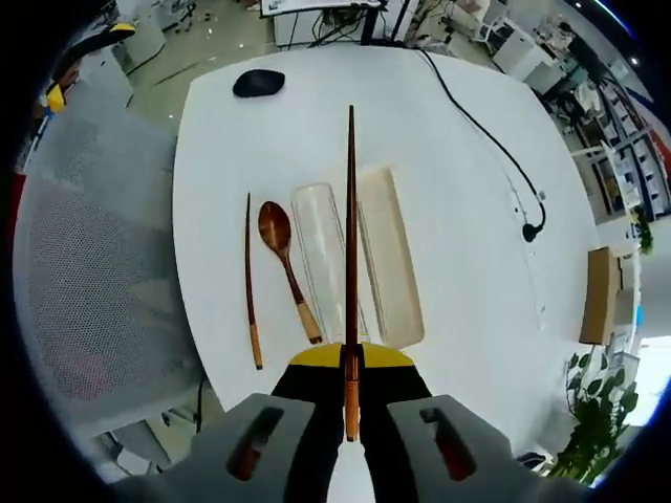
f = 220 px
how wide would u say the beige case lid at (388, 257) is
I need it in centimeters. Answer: roughly 6 cm
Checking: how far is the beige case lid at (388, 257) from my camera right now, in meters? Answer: roughly 0.28 m
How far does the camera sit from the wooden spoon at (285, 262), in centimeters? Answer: roughly 27 cm
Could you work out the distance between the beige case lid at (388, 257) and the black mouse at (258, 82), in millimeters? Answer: roughly 375 mm
